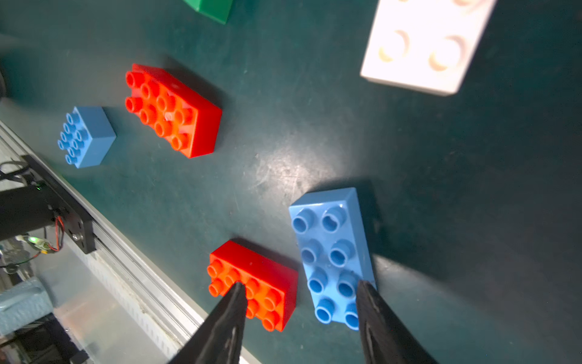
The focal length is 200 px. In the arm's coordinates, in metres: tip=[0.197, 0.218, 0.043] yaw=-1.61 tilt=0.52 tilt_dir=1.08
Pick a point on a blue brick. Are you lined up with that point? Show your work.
Blue brick: at (331, 252)
Where the gripper would land: (315, 276)
Offset right in the image ≈ 0.008 m
Offset up in the image ≈ 0.016 m
Image right, in the arm's axes = (cos(yaw), sin(yaw)) = (cos(-1.61), sin(-1.61)) = (-0.039, -0.999)
Image up, in the arm's axes = (-sin(yaw), cos(yaw)) = (0.999, -0.039)
Move = offset right × image right + offset up × image up = 0.008 × (-0.039, -0.999) + 0.016 × (0.999, -0.039) = (0.016, -0.009) m
New position = tip + move = (0.197, 0.218) + (0.016, -0.009) = (0.213, 0.209) m
Length of the move = √(0.016² + (-0.009)²) = 0.018 m
Lined up (within 0.02 m)? 0.018 < 0.02, so yes
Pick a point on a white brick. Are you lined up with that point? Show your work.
White brick: at (422, 47)
Where the gripper would land: (315, 276)
Offset right in the image ≈ 0.035 m
Offset up in the image ≈ 0.097 m
Image right, in the arm's axes = (cos(yaw), sin(yaw)) = (cos(-1.61), sin(-1.61)) = (-0.039, -0.999)
Image up, in the arm's axes = (-sin(yaw), cos(yaw)) = (0.999, -0.039)
Move = offset right × image right + offset up × image up = 0.035 × (-0.039, -0.999) + 0.097 × (0.999, -0.039) = (0.096, -0.039) m
New position = tip + move = (0.197, 0.218) + (0.096, -0.039) = (0.293, 0.179) m
Length of the move = √(0.096² + (-0.039)²) = 0.104 m
Lined up (within 0.02 m)? 0.104 ≥ 0.02, so no
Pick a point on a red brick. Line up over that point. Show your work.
Red brick: at (255, 284)
Where the gripper would land: (315, 276)
Offset right in the image ≈ -0.041 m
Offset up in the image ≈ -0.022 m
Image right, in the arm's axes = (cos(yaw), sin(yaw)) = (cos(-1.61), sin(-1.61)) = (-0.039, -0.999)
Image up, in the arm's axes = (-sin(yaw), cos(yaw)) = (0.999, -0.039)
Move = offset right × image right + offset up × image up = -0.041 × (-0.039, -0.999) + (-0.022) × (0.999, -0.039) = (-0.020, 0.042) m
New position = tip + move = (0.197, 0.218) + (-0.020, 0.042) = (0.177, 0.260) m
Length of the move = √((-0.020)² + 0.042²) = 0.047 m
Lined up already (within 0.02 m)? 0.047 ≥ 0.02, so no
